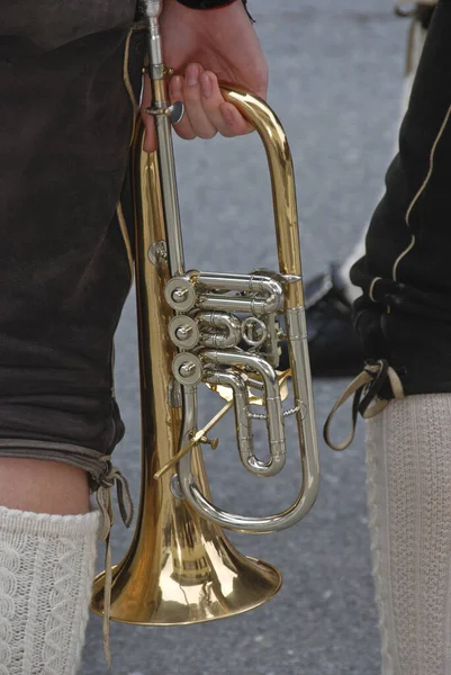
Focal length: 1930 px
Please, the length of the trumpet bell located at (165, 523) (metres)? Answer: 0.36 metres
